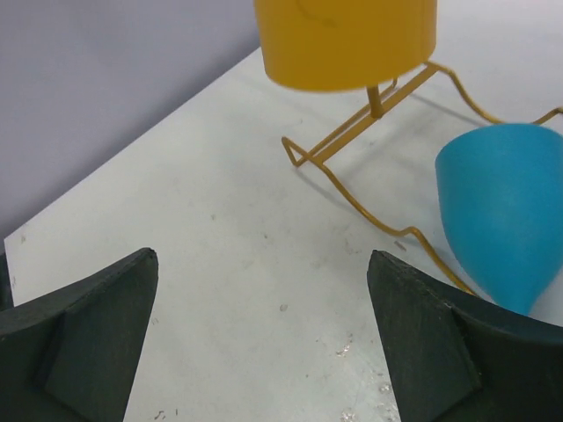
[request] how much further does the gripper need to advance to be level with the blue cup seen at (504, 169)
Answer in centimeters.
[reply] 9.0
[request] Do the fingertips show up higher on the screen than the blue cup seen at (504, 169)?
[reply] no
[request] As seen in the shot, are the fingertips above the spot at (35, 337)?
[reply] yes
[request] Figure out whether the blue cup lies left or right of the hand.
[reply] right
